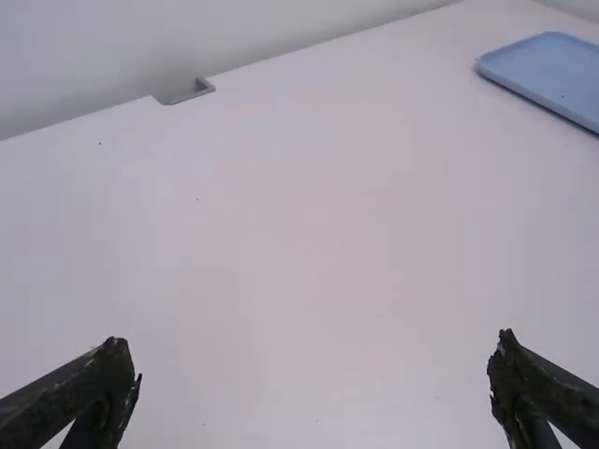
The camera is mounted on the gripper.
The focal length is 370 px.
With respect to the gripper tips, the lateral displacement of the grey bracket at [201, 89] is 127 millimetres to the left.
In the gripper's forward direction, the gap from the tips to the grey bracket at [201, 89] measures 395 millimetres.
For the jaws to point directly at the grey bracket at [201, 89], the camera frame direction is up.
